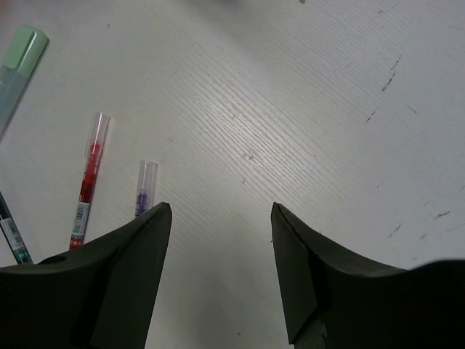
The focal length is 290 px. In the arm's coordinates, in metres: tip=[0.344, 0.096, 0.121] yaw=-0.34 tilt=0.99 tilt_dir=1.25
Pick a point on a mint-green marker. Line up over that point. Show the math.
Mint-green marker: pixel (27, 43)
Where the gripper would land: (229, 210)
Offset right in the picture ≈ -0.189 m
Offset up in the picture ≈ 0.153 m
Picture right, in the arm's axes = (cos(yaw), sin(yaw)) = (cos(-0.34), sin(-0.34)) = (0.943, -0.333)
Picture up, in the arm's axes = (-sin(yaw), cos(yaw)) = (0.333, 0.943)
Move = offset right × picture right + offset up × picture up = -0.189 × (0.943, -0.333) + 0.153 × (0.333, 0.943) = (-0.127, 0.207) m
New position = tip + move = (0.344, 0.096) + (-0.127, 0.207) = (0.217, 0.303) m
Distance to move = √((-0.127)² + 0.207²) = 0.243 m
Lined up before moving (within 0.02 m)? 0.243 ≥ 0.02, so no
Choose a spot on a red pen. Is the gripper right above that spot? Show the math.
Red pen: pixel (94, 148)
Where the gripper would land: (229, 210)
Offset right in the picture ≈ -0.124 m
Offset up in the picture ≈ 0.055 m
Picture right, in the arm's axes = (cos(yaw), sin(yaw)) = (cos(-0.34), sin(-0.34)) = (0.943, -0.333)
Picture up, in the arm's axes = (-sin(yaw), cos(yaw)) = (0.333, 0.943)
Move = offset right × picture right + offset up × picture up = -0.124 × (0.943, -0.333) + 0.055 × (0.333, 0.943) = (-0.099, 0.093) m
New position = tip + move = (0.344, 0.096) + (-0.099, 0.093) = (0.245, 0.189) m
Distance to move = √((-0.099)² + 0.093²) = 0.136 m
Lined up (within 0.02 m)? 0.136 ≥ 0.02, so no
